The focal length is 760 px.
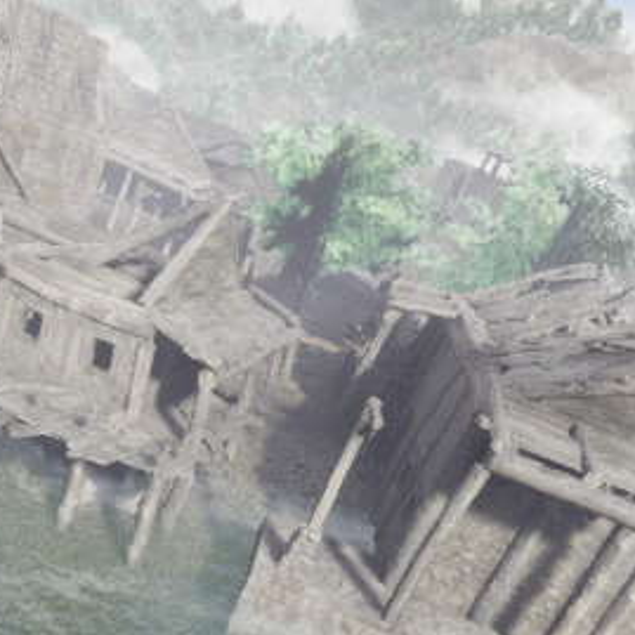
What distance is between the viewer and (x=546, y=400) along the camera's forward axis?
1936 centimetres

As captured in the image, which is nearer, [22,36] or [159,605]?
[159,605]

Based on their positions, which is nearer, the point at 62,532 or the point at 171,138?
the point at 62,532

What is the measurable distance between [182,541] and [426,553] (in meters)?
6.96

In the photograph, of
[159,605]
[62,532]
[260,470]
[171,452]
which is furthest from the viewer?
[260,470]

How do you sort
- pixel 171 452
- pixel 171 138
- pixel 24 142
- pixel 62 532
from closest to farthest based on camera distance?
1. pixel 62 532
2. pixel 171 452
3. pixel 24 142
4. pixel 171 138

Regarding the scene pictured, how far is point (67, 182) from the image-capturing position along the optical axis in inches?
1579

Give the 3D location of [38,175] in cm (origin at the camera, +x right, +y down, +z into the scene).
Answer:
(-1367, -659, 3795)

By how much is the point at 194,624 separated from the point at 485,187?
61748mm

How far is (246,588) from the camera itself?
1713 centimetres

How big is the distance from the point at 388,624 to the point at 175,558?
5.93m

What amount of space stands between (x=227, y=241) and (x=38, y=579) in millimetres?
13066

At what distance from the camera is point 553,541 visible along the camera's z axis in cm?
1962

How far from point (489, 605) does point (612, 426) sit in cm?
552

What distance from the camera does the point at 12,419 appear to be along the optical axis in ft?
63.8

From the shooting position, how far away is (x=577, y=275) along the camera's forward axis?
31084 mm

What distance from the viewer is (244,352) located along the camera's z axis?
23042 millimetres

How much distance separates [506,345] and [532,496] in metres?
4.80

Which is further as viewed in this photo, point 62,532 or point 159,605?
point 62,532

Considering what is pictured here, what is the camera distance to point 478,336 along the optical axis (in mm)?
25552

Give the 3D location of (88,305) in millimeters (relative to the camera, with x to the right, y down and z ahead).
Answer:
(-6421, -229, 21116)

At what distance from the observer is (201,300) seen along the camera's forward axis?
24587 mm

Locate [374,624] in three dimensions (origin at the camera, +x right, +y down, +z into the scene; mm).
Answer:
(1411, 7417, 17366)
